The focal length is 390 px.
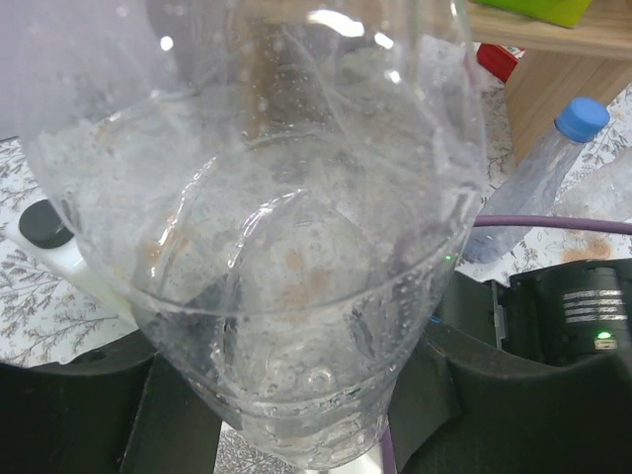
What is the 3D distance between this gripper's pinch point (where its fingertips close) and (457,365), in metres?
0.086

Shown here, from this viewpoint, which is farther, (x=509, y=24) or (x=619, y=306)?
(x=509, y=24)

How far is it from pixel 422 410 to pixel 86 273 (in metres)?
0.273

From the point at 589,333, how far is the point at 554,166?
0.632ft

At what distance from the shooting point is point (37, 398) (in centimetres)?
4.6

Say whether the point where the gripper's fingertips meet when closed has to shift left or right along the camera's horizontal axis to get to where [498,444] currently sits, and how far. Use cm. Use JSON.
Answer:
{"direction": "right", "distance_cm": 2.9}

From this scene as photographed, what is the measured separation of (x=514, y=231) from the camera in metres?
0.431

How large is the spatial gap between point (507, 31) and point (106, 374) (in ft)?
1.373

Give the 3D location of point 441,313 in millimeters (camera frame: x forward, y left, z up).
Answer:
(189, -65, -36)

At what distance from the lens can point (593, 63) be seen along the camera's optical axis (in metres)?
0.410

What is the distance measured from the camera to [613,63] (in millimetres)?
385

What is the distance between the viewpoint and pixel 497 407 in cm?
5.0

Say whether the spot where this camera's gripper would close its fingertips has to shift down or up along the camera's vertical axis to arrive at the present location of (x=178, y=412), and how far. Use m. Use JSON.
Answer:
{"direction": "down", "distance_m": 0.021}

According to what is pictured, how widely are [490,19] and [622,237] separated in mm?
352

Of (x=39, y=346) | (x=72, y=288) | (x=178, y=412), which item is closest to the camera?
(x=178, y=412)

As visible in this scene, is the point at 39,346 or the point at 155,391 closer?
the point at 155,391

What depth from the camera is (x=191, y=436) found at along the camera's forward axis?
9.5 centimetres

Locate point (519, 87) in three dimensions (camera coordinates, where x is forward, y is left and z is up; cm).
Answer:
(57.3, -31.6, 22.9)

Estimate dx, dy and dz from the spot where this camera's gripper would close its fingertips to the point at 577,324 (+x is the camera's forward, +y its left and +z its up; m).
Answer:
(0.045, -0.138, -0.025)

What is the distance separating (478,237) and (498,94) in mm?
300

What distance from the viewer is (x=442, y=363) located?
73mm

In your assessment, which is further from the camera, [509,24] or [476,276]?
[476,276]

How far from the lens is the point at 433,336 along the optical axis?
90mm

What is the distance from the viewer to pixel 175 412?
0.084 m

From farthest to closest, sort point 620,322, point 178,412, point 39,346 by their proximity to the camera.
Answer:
point 39,346 → point 620,322 → point 178,412

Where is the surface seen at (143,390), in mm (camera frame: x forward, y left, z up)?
(69, 30, -27)

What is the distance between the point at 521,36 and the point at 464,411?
0.399 m
